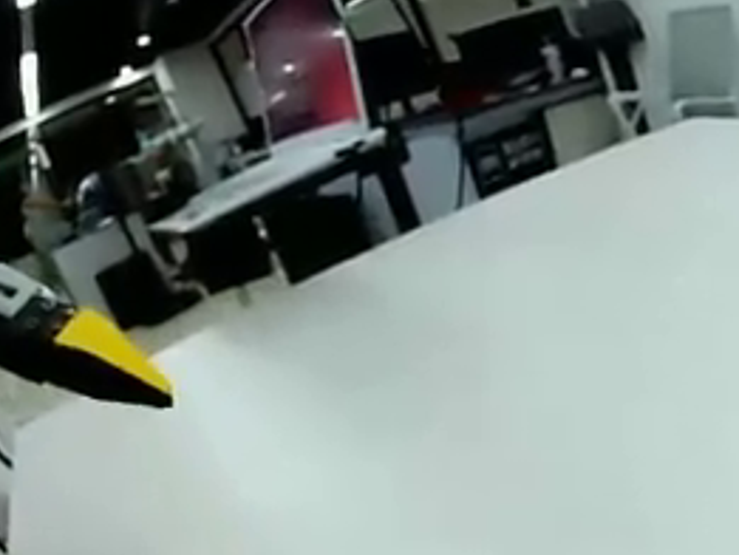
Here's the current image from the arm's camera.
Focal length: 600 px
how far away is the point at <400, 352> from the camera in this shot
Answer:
about 39.2 cm
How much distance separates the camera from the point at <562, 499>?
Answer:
about 22.0 cm
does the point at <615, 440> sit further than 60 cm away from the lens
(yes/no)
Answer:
no
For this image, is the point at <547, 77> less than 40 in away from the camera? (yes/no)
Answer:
no
